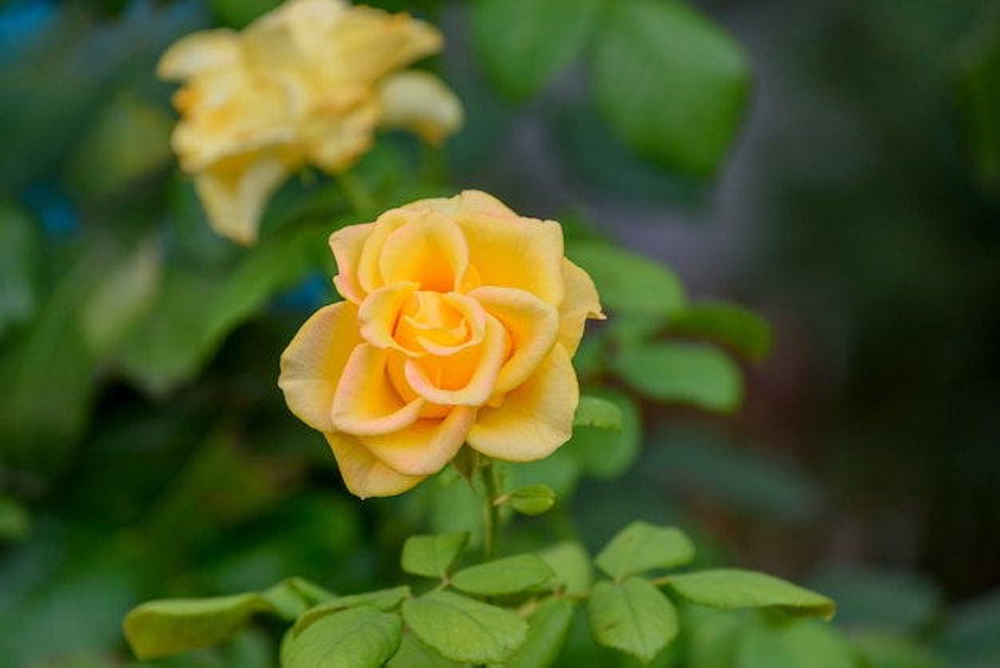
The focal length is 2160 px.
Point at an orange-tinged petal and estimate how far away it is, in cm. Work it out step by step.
Location: (318, 363)
Endpoints: (301, 419), (337, 304)
Apparent size = √((337 − 301)² + (419 − 304)²) = 121 px
Physical size ≈ 3.2 cm
Distance from the camera = focal length × physical size ÷ apparent size = 2160 × 3.2 ÷ 121 = 57.1 cm
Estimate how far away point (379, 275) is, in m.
0.567
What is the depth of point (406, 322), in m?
0.564
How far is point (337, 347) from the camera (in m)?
0.567
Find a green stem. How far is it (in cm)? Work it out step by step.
Location: (489, 508)
Endpoints: (488, 459), (491, 558)
Apparent size = √((491 − 488)² + (558 − 459)²) = 99 px
Physical size ≈ 2.8 cm
Distance from the camera = focal length × physical size ÷ apparent size = 2160 × 2.8 ÷ 99 = 61.1 cm
